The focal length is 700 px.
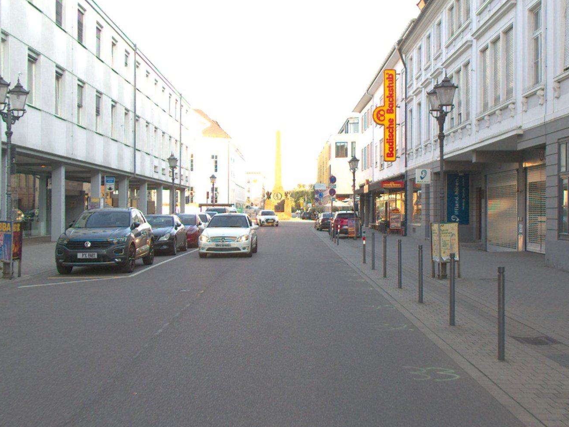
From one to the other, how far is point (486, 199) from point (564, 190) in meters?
13.8

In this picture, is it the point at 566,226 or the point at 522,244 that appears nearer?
the point at 566,226

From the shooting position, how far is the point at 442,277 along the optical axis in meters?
16.1

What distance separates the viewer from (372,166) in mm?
59620

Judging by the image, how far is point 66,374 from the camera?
661 centimetres

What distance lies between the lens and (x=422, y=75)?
37.4 m

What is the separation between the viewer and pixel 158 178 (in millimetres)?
54255

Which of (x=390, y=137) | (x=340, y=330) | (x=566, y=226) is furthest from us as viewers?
(x=390, y=137)

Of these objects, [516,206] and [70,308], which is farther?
[516,206]

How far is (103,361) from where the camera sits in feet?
23.2

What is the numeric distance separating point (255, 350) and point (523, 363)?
2.85m

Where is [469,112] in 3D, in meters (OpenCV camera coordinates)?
(7.56, -3.95, 28.26)

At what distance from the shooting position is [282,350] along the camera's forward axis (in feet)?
25.1

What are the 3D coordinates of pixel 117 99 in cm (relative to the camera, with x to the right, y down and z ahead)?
(-971, -630, 4103)

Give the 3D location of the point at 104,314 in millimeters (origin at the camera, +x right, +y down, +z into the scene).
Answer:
(-2628, 1408, 10355)

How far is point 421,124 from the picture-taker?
37739 millimetres

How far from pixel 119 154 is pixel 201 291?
30.2 metres

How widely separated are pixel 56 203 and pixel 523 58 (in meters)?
21.6

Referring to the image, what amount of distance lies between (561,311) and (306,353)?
514 cm

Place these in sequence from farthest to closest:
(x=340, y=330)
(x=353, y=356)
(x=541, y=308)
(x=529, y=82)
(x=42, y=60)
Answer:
(x=42, y=60) → (x=529, y=82) → (x=541, y=308) → (x=340, y=330) → (x=353, y=356)

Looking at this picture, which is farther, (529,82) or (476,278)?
(529,82)

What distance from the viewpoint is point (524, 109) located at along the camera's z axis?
2104cm

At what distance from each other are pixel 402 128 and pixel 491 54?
2001cm
